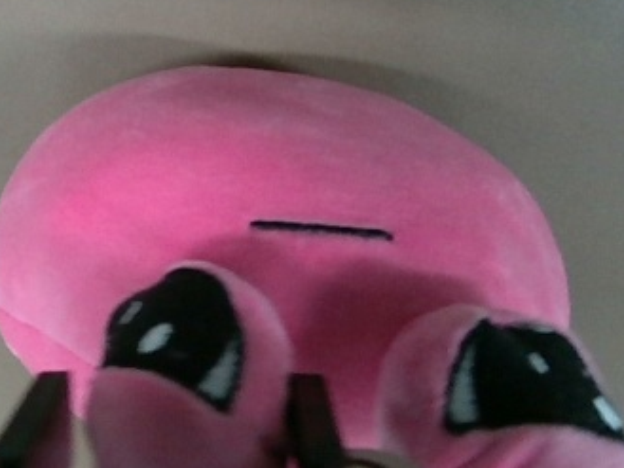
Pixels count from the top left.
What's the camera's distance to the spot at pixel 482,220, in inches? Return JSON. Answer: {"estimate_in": 7.6}
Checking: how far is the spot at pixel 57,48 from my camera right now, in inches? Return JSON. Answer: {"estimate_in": 10.8}
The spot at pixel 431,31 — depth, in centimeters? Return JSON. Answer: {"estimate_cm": 29.1}
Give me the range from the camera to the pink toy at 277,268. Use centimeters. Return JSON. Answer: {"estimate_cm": 18.3}
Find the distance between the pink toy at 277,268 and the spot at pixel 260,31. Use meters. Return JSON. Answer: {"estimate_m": 0.133}
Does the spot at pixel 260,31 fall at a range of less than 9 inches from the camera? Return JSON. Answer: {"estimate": false}
